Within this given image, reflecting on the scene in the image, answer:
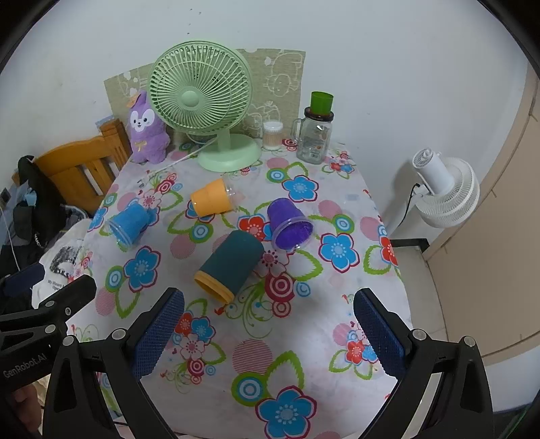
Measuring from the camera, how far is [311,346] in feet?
0.896

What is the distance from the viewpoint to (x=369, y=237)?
0.393 metres

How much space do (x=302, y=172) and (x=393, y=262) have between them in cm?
30.2

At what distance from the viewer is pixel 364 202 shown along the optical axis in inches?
17.71

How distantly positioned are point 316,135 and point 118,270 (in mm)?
532

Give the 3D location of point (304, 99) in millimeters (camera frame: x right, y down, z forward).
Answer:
(104, -378, 506)

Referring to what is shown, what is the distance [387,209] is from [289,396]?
3.065 feet

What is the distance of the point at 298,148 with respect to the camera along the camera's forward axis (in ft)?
1.687

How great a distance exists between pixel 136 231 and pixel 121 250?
0.063 meters

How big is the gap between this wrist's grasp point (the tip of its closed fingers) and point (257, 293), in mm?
205

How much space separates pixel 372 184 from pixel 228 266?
0.729 meters

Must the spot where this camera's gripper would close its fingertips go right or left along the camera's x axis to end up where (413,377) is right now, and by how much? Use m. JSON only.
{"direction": "right", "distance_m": 0.046}

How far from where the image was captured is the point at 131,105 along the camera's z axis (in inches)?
16.48

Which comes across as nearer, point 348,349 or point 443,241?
point 348,349

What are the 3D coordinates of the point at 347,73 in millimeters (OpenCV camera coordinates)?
(223, -442, 428)

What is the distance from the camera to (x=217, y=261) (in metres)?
0.294

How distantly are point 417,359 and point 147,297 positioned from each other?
0.376 metres

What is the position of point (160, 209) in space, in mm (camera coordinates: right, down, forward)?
(-245, -49, 425)

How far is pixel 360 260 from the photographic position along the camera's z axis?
1.185 feet

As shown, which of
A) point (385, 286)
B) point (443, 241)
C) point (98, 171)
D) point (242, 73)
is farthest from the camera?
point (443, 241)

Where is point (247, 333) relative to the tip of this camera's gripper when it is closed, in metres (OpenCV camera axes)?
(-0.032, 0.117, 0.155)

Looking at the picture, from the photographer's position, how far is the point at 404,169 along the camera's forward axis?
2.286 feet

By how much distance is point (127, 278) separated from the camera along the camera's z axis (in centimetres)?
32.3

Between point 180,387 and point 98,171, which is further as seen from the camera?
point 98,171

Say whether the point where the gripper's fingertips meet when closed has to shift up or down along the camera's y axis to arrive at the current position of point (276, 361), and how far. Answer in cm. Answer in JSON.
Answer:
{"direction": "down", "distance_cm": 15.3}

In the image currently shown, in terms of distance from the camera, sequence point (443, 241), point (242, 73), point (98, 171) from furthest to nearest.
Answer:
point (443, 241) > point (98, 171) > point (242, 73)

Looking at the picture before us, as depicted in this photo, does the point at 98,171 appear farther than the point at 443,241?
No
